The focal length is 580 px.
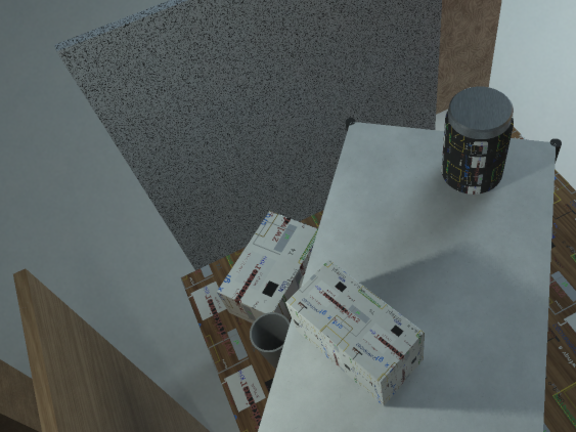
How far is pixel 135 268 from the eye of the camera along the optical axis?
2.274 m

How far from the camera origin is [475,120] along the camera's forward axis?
2.002 ft

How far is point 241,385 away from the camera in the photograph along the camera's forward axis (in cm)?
96.7

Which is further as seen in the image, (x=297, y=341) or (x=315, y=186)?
(x=315, y=186)

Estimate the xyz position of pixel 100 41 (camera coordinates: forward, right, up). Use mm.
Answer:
(1005, -317, 296)

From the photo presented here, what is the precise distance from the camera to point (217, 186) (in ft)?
4.570

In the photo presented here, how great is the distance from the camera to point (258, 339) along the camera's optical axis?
0.924 m

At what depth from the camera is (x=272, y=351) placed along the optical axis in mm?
872

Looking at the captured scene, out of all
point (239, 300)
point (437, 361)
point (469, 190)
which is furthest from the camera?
point (239, 300)

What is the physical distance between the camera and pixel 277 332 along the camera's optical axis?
95.2cm

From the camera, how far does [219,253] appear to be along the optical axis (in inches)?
62.76

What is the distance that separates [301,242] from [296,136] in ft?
1.445

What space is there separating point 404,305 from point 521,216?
0.180 metres

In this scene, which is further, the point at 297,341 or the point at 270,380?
the point at 270,380

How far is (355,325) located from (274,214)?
20.23 inches

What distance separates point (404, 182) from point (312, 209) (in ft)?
2.964

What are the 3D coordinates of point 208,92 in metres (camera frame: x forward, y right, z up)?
(1.175, -0.160, 0.248)
